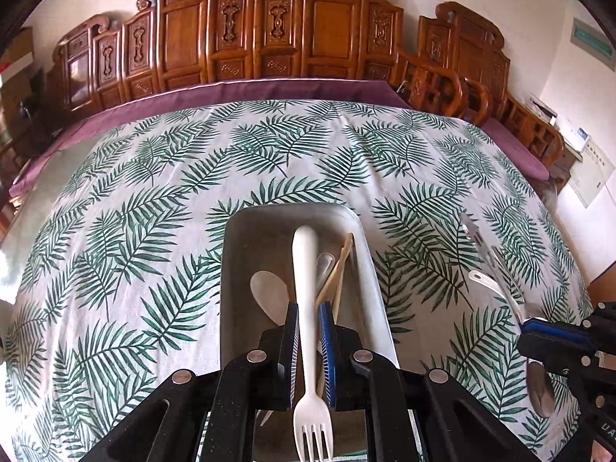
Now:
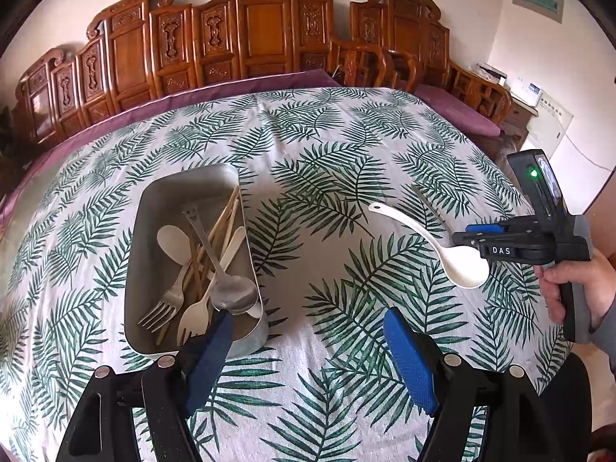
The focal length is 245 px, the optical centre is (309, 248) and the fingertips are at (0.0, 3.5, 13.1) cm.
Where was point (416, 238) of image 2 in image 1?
[503, 311]
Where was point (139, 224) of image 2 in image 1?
[224, 261]
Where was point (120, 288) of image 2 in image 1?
[185, 340]
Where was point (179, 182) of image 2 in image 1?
[274, 214]
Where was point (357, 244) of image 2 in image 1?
[461, 318]
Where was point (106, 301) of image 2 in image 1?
[162, 352]
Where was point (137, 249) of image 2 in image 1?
[224, 295]
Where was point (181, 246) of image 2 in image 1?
[279, 300]
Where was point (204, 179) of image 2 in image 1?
[306, 215]
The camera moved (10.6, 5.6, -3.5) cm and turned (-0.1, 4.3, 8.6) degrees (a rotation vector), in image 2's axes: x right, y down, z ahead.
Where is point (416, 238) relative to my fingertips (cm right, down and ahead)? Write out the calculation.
Same point in image 1: (503, 311)
Lens distortion: too large to triangulate
Estimated depth ≈ 28.4 cm
Right of the camera ≈ 13.3 cm
Down from the camera ≈ -1.3 cm
From the fingertips = (right, down, depth) − fingertips = (13.3, -1.3, 28.4) − (0.0, 3.5, 13.1) = (13.3, -4.8, 15.3) cm
Between the fingers? no
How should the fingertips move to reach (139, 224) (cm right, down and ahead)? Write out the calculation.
Same point in image 1: (224, 261)
Lens distortion: too large to triangulate
Estimated depth ≈ 21.5 cm
Right of the camera ≈ -18.2 cm
Down from the camera ≈ -2.6 cm
From the fingertips = (right, down, depth) − fingertips = (-18.2, -2.6, 21.5) − (0.0, 3.5, 13.1) = (-18.2, -6.1, 8.4) cm
Between the fingers? no
